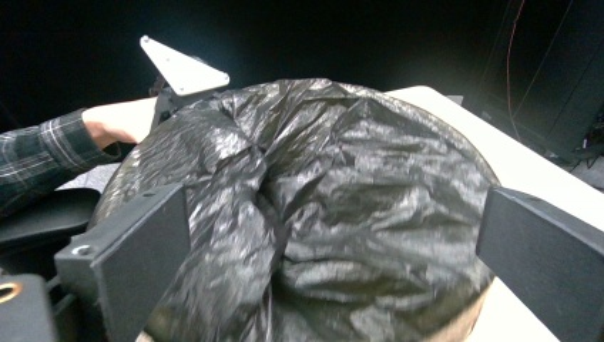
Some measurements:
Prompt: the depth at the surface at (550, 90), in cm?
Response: Approximately 137.5 cm.

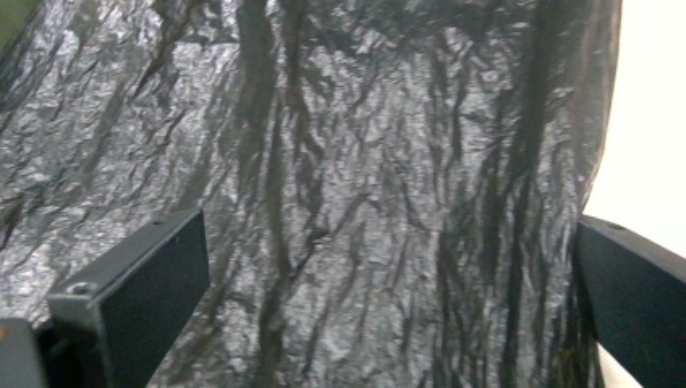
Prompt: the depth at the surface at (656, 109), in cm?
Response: Approximately 11.4 cm.

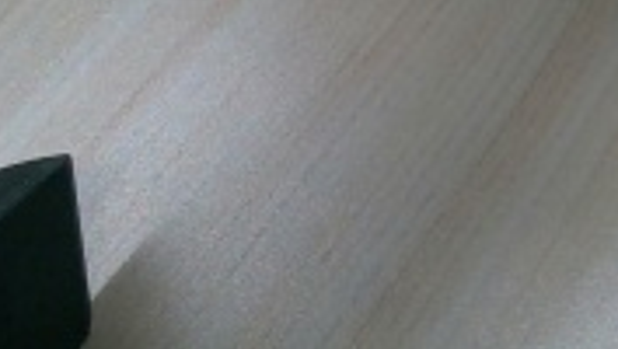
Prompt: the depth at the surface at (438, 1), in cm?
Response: Approximately 11.7 cm.

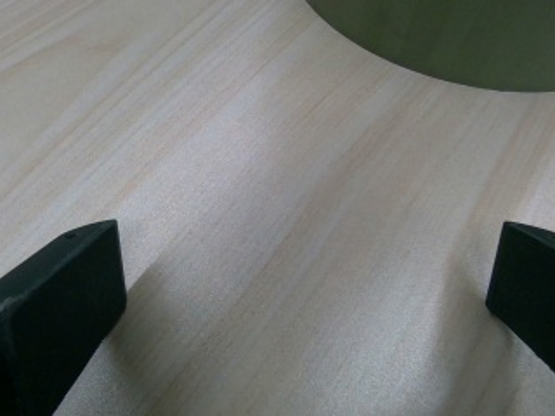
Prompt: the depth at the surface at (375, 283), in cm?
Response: Approximately 10.0 cm.

